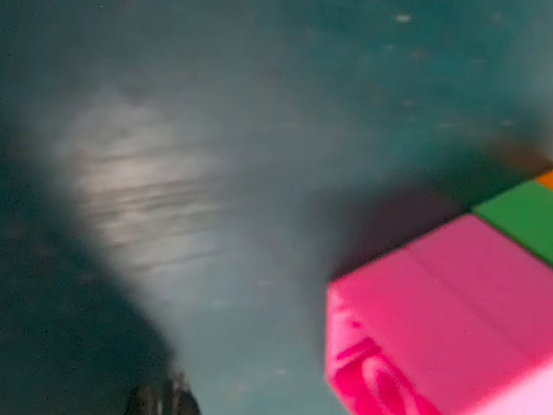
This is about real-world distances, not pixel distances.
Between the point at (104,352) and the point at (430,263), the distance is 6.7 centimeters.
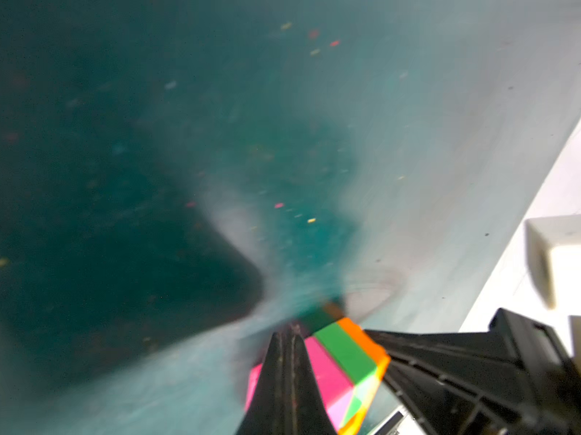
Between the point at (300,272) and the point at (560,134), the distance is 50.0 centimeters.
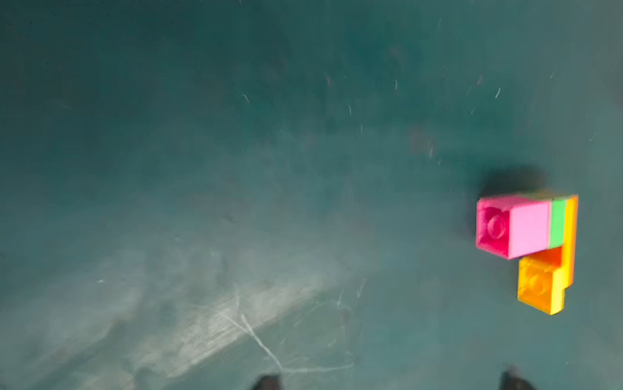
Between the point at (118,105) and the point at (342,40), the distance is 10.6 centimeters.
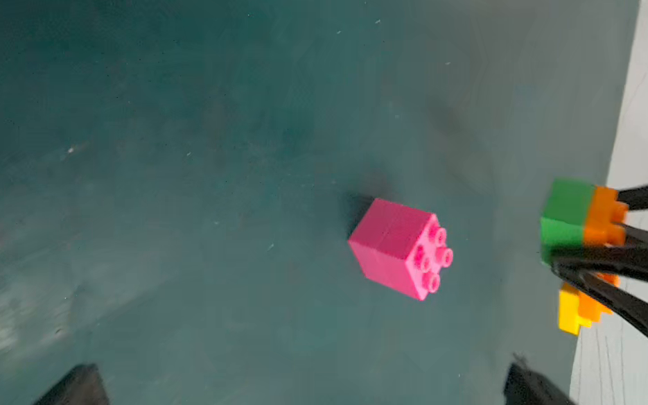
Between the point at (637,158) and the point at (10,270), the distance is 80.0 centimeters.
